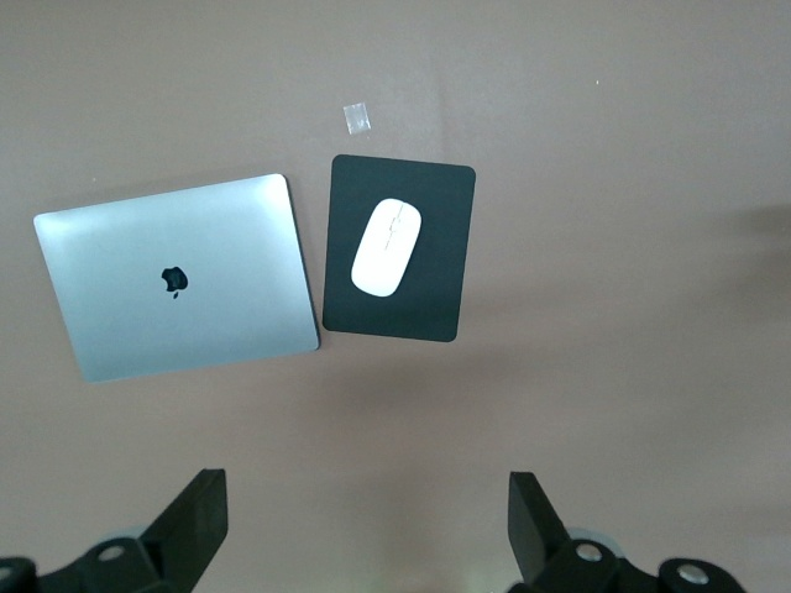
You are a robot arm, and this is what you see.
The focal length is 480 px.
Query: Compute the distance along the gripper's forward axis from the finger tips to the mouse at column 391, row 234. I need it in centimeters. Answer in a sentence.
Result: Depth-wise, along the approach, the mouse at column 391, row 234 lies in front of the fingers by 40 cm.
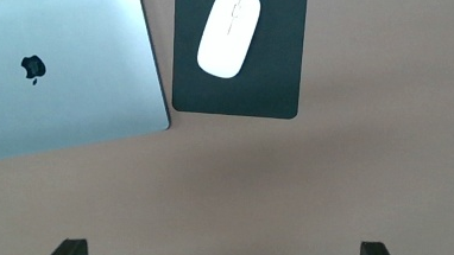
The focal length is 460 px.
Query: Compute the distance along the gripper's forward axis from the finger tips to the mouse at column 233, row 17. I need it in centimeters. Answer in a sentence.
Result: Depth-wise, along the approach, the mouse at column 233, row 17 lies in front of the fingers by 42 cm.
